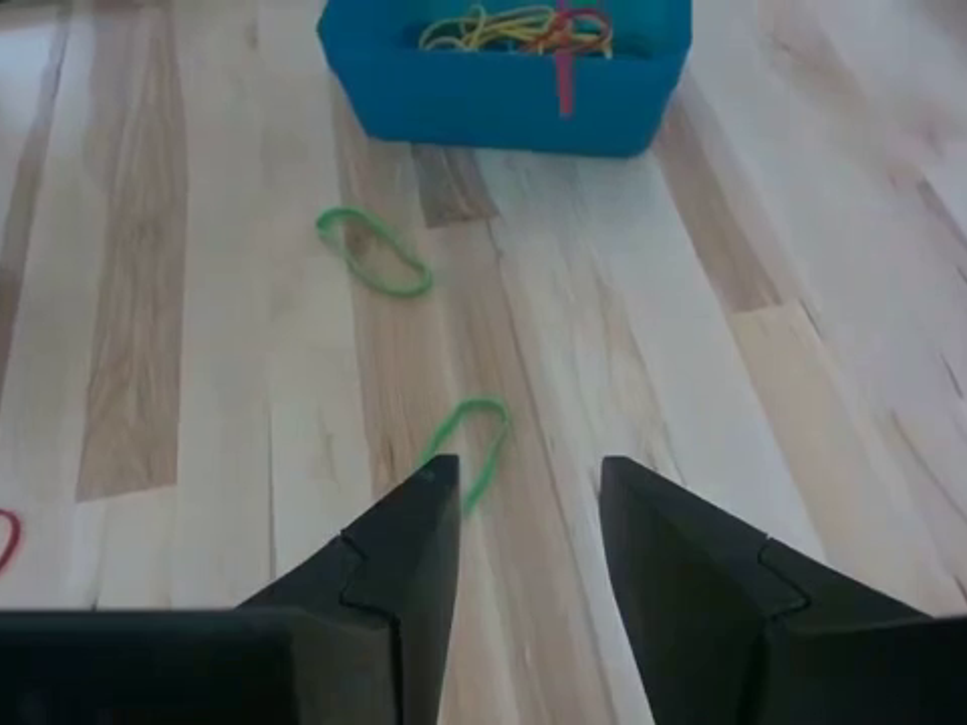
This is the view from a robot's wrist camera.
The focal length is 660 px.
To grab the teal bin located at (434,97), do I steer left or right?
Left
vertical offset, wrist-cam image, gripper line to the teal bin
Up: 6.8 centimeters
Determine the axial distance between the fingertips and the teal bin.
Roughly 27.4 centimeters
